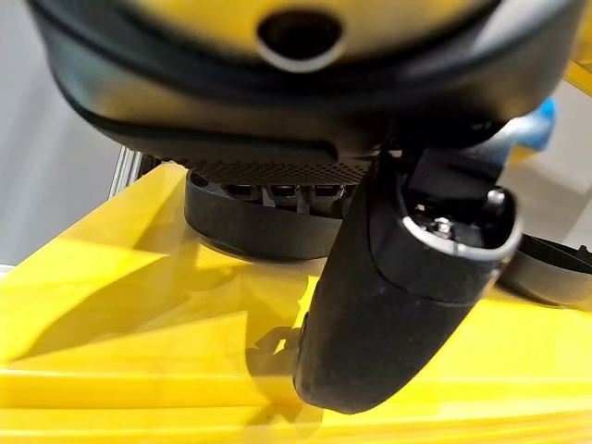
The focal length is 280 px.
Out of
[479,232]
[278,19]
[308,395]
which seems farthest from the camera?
[308,395]

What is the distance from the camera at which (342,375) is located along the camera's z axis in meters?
0.082

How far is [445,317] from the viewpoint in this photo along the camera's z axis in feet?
0.219

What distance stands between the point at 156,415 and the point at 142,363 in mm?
19

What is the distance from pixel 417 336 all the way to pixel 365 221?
0.032m

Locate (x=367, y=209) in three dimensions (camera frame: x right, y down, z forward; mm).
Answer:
(14, -6, 68)

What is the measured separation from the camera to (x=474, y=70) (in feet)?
0.152

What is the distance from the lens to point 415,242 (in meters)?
0.059

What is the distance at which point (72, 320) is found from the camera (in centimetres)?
11.7

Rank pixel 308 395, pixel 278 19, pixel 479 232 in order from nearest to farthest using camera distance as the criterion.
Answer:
pixel 278 19 < pixel 479 232 < pixel 308 395

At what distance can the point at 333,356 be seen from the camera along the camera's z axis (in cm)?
8.1

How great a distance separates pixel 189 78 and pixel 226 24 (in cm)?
1.1

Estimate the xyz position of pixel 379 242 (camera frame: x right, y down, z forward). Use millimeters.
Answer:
(16, 2, 64)

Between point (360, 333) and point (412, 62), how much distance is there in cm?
6.2

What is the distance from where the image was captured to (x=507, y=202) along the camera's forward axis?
0.061 m

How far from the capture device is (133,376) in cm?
10.4

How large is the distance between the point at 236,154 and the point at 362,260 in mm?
40

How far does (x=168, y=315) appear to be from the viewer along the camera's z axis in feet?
0.397

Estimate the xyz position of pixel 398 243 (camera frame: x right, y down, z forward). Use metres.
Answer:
(0.019, 0.002, 0.061)

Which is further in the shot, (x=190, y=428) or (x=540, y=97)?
(x=190, y=428)

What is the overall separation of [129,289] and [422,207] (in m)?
0.130

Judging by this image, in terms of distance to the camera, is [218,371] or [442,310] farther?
[218,371]

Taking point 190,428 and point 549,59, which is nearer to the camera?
point 549,59
